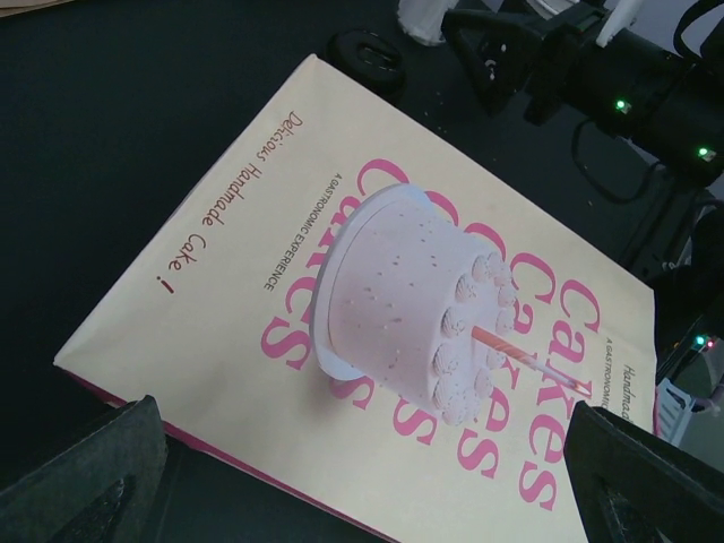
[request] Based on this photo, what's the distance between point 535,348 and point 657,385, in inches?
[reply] 10.1 in
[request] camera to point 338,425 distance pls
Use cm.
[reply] 18.6 cm
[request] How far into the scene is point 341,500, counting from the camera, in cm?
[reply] 17.5 cm
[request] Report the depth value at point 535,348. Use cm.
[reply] 23.9 cm
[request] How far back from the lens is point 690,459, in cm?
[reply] 6.8 cm
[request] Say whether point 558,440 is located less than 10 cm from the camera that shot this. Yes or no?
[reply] No
